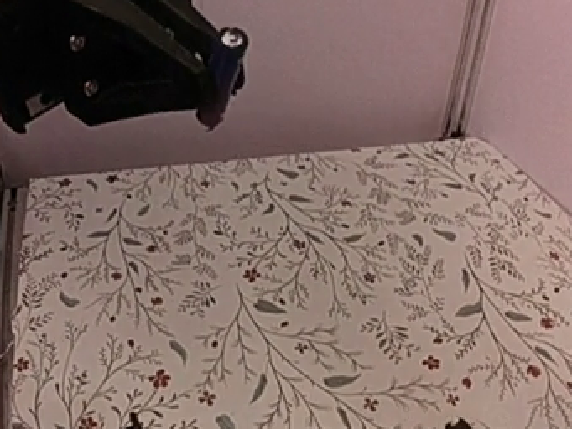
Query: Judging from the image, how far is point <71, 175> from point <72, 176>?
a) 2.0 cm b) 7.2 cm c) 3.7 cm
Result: b
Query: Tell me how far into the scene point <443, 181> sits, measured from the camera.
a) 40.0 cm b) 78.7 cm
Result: b
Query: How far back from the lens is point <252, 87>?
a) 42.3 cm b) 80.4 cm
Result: b
